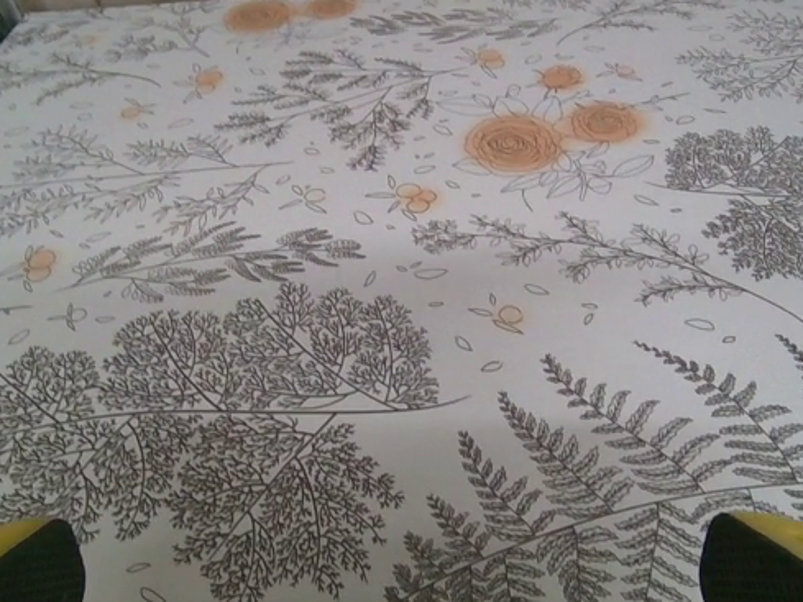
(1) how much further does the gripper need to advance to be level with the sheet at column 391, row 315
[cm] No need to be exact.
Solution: 12
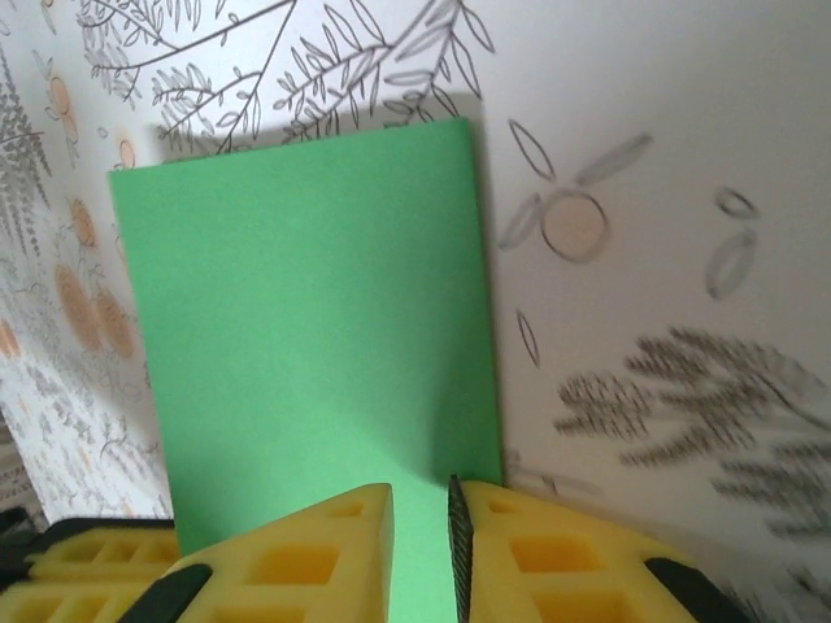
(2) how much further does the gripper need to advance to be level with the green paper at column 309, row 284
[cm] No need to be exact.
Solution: 2
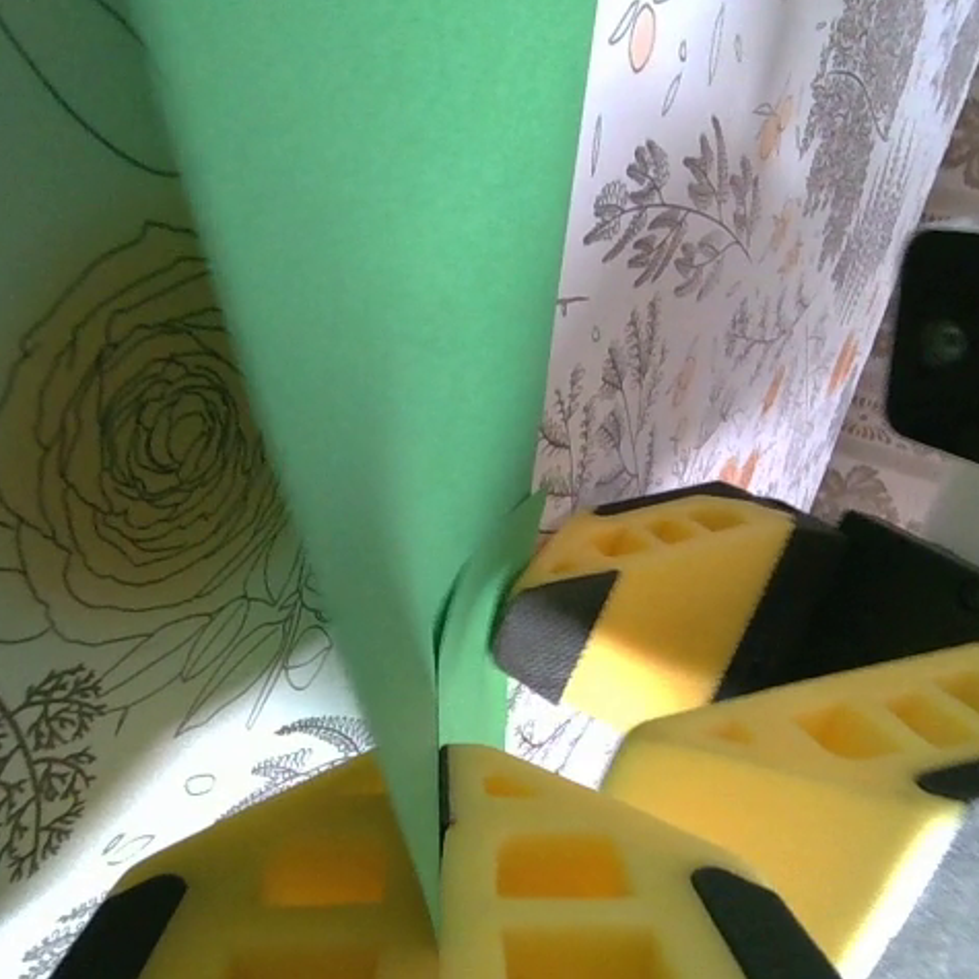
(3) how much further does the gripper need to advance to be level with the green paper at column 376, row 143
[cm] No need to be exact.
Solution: 2
